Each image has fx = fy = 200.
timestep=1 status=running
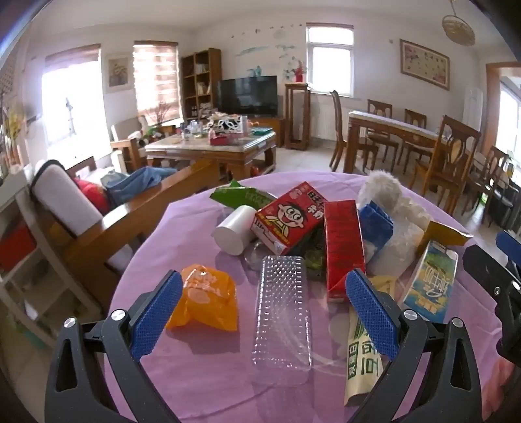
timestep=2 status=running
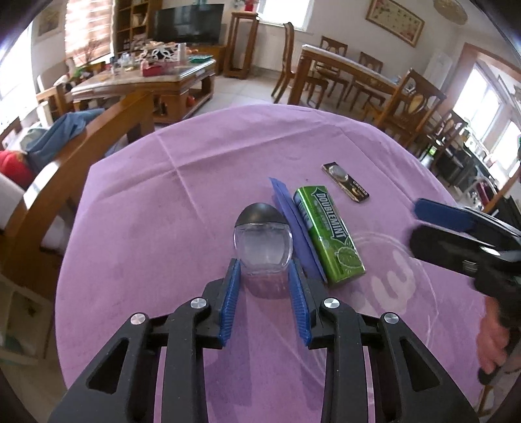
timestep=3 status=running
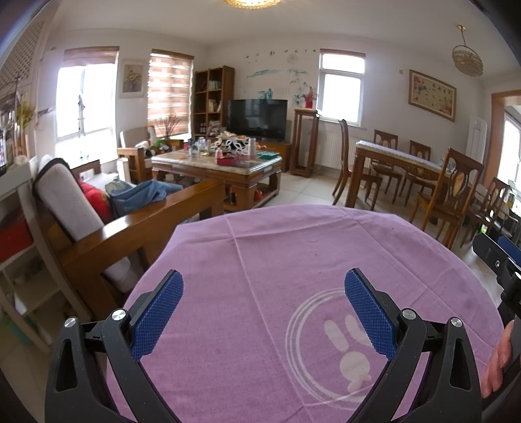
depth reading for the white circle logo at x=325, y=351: 0.15 meters
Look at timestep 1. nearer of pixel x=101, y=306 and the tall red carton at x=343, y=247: The tall red carton at x=343, y=247
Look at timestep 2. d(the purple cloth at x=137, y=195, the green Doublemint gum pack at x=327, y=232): 0.16 meters
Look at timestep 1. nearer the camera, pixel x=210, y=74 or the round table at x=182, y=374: The round table at x=182, y=374
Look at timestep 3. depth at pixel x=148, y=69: 2.33 meters
